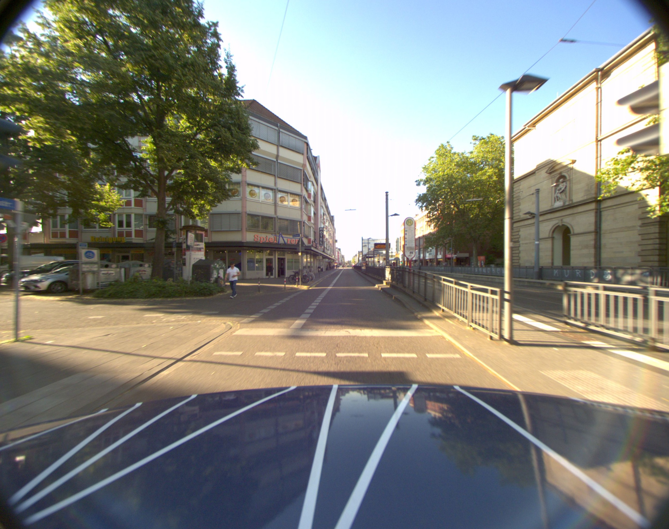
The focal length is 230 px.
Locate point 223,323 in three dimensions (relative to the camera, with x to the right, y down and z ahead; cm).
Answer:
(-318, 158, 665)

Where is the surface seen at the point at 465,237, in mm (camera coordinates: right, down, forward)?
(23495, -5384, 42541)

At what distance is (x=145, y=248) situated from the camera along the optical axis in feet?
73.2

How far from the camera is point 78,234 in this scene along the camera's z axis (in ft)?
77.2

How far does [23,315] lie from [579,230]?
32264 millimetres

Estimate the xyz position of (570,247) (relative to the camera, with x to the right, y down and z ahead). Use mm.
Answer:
(23636, -1937, 23703)

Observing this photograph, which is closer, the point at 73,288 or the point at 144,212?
the point at 73,288

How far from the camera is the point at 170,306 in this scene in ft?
30.1

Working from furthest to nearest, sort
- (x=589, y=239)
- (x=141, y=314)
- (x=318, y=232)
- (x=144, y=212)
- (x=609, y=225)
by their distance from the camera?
(x=318, y=232), (x=144, y=212), (x=589, y=239), (x=609, y=225), (x=141, y=314)

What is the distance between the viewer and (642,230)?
15.3 metres

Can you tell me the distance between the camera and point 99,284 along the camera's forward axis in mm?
11303

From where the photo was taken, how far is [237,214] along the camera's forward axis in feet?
73.9

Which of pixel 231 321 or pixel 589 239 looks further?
pixel 589 239

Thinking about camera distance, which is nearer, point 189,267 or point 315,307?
point 315,307

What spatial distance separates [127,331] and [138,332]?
411mm

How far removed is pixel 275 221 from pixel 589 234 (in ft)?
88.9

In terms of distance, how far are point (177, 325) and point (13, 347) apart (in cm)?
270

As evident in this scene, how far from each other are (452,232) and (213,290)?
125ft

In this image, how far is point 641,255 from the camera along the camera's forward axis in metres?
15.3

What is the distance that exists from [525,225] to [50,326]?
1350 inches

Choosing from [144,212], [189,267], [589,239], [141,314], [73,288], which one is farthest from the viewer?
[144,212]

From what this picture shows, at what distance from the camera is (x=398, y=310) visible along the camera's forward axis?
801 centimetres

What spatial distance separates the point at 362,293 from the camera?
12842mm
